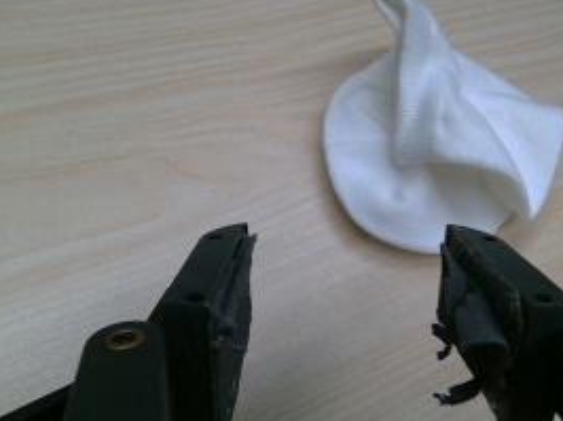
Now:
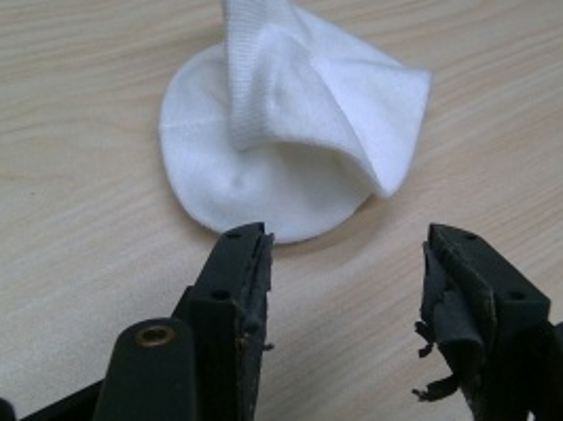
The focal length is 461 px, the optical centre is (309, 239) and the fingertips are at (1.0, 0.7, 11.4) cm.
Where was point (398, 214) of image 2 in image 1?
[530, 236]
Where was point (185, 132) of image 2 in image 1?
[348, 147]
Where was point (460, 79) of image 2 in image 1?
out of view
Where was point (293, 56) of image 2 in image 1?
[454, 86]
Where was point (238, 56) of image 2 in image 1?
[407, 83]
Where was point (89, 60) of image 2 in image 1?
[251, 77]
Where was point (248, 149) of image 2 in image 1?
[407, 166]
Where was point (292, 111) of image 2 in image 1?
[461, 136]
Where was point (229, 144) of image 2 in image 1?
[389, 161]
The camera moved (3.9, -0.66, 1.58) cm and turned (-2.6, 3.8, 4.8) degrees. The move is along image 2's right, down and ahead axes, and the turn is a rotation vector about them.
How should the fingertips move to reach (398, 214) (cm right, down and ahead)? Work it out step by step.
In image 1: (530, 236)
Lens distortion: small
Corrected for the turn = (530, 236) rotated by (2.6, -3.8, -4.8) degrees = (492, 199)
Shift in x = 492 - 398 = 94 px
Pixels from centre = 492 - 309 = 183 px
Depth = (focal length * move right - pixels from centre * move ahead) / shift = (461 * 3.9 - 183 * 1.58) / 94 = (1797.9 - 289.14) / 94 = 1508.76 / 94 = 16.1 cm
Right of the camera = (x - centre x) * depth / focal length = (398 - 309) * 16.1 / 461 = 3.1 cm
Down from the camera = (y - centre y) * depth / focal length = (214 - 239) * 16.1 / 461 = -0.9 cm
Offset = (right, down, depth) - fingertips = (3.1, -0.9, 16.1) - (1.0, 0.7, 11.4) = (2.1, -1.6, 4.7) cm
Between the fingers? no
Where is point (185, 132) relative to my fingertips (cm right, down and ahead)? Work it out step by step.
In image 1: (348, 147)
Lens distortion: small
Corrected for the turn = (348, 147) rotated by (2.6, -3.8, -4.8) degrees = (309, 124)
Shift in x = 309 - 185 = 124 px
Pixels from centre = 309 - 309 = 0 px
Depth = (focal length * move right - pixels from centre * move ahead) / shift = (461 * 3.9 - 0 * 1.58) / 124 = (1797.9 - 0) / 124 = 1797.9 / 124 = 14.5 cm
Right of the camera = (x - centre x) * depth / focal length = (185 - 309) * 14.5 / 461 = -3.9 cm
Down from the camera = (y - centre y) * depth / focal length = (132 - 239) * 14.5 / 461 = -3.4 cm
Offset = (right, down, depth) - fingertips = (-3.9, -3.4, 14.5) - (1.0, 0.7, 11.4) = (-4.9, -4.1, 3.1) cm
Between the fingers? no
